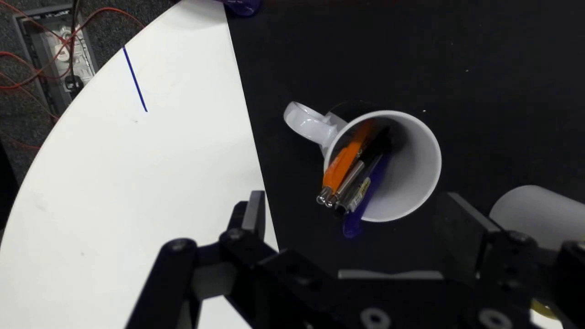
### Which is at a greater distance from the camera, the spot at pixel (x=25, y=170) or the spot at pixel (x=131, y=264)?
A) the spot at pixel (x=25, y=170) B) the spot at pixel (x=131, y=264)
A

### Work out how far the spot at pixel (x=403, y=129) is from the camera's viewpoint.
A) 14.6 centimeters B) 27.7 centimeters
B

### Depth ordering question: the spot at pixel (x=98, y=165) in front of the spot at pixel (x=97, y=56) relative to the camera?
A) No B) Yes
B

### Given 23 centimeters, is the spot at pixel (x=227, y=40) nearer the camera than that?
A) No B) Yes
A

